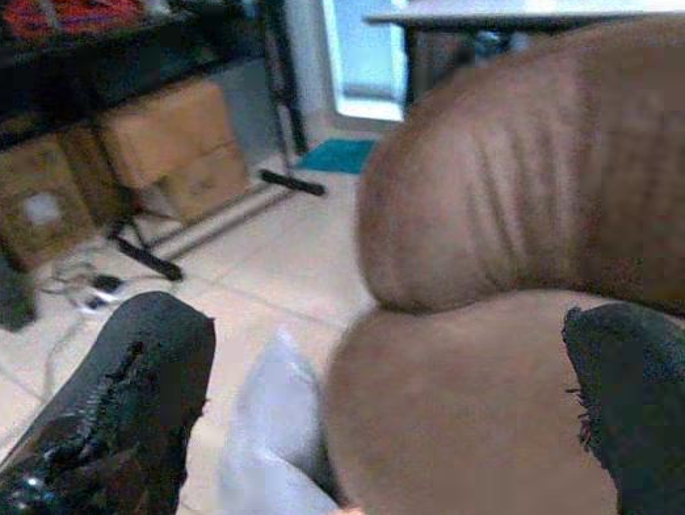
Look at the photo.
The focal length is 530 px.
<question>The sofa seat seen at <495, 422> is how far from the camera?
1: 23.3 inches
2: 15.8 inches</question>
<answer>1</answer>
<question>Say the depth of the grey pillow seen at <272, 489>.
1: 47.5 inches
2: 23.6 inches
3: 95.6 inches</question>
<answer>2</answer>
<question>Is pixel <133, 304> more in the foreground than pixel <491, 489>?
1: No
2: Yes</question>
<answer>2</answer>
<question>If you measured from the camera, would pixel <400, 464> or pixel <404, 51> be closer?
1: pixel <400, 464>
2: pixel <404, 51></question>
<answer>1</answer>
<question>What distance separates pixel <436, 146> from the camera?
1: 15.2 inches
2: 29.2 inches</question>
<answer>2</answer>
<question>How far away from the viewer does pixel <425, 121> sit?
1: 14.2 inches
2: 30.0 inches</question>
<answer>2</answer>
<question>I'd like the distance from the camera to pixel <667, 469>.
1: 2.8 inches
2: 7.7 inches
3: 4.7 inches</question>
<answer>1</answer>
